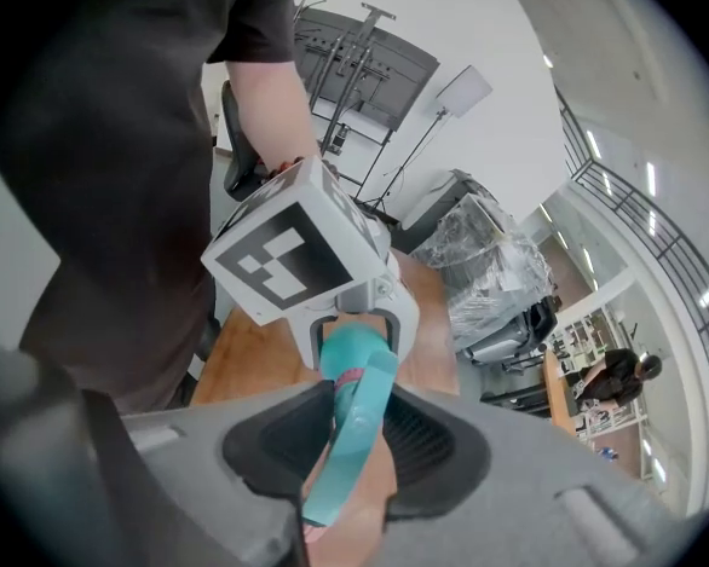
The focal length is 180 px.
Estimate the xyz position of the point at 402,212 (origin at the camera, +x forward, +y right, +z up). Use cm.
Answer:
(194.1, 52.9, 80.2)

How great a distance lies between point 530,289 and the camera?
679mm

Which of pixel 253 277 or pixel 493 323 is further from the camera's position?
pixel 493 323

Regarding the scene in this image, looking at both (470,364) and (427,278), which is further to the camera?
(470,364)

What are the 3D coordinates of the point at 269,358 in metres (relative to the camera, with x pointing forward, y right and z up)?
(0.293, -0.152, -0.131)

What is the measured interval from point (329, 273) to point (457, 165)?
2.060m

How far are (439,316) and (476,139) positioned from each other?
1.797m

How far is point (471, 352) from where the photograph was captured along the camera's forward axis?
1.380 m

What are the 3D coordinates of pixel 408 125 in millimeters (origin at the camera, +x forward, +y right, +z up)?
(1250, 444, 1353)

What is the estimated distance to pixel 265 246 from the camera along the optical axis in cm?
6.7

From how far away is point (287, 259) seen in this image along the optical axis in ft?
0.241

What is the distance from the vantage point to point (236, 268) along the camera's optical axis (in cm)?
7.2

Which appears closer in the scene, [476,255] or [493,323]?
[476,255]

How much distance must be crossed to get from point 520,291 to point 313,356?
3.212ft

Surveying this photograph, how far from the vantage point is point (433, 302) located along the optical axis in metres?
0.584

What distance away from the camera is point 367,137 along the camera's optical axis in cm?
136.5

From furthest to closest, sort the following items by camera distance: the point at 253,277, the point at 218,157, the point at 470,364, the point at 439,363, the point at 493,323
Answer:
the point at 218,157 → the point at 470,364 → the point at 493,323 → the point at 439,363 → the point at 253,277

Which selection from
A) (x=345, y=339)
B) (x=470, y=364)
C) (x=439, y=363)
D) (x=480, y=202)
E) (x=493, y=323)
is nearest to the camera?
(x=345, y=339)

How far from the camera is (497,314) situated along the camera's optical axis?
843mm

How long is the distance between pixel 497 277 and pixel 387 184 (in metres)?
1.432

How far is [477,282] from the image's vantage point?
755 millimetres

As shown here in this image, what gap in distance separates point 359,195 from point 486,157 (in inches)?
53.28

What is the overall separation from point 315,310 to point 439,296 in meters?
0.588
